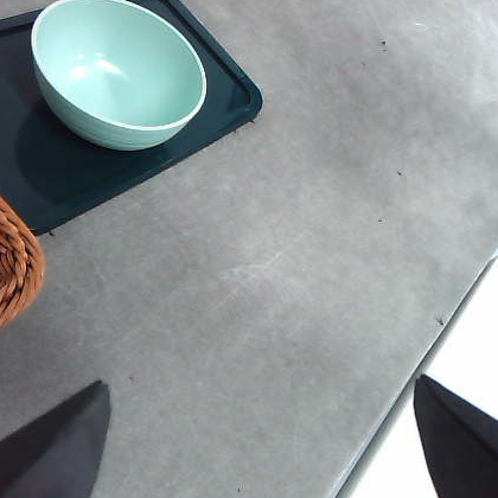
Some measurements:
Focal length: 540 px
> How wide should I open the fingers to get around the pale teal bowl? Roughly is fine.
Approx. 12 centimeters.
> Where along the depth axis is the pale teal bowl, counting from the camera? Roughly is fine.
Approx. 44 centimeters.
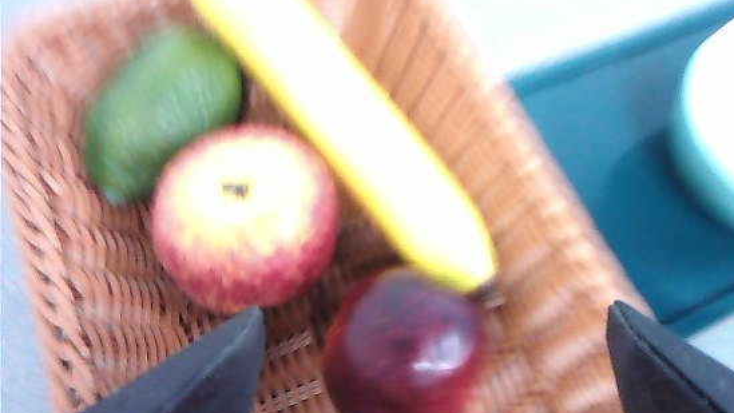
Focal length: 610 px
> How wide should I open the fingers to get around the apple near (245, 209)? Roughly is fine.
Approx. 7 centimeters.
> Where along the depth axis is the banana, counting from the camera? Roughly is fine.
Approx. 25 centimeters.
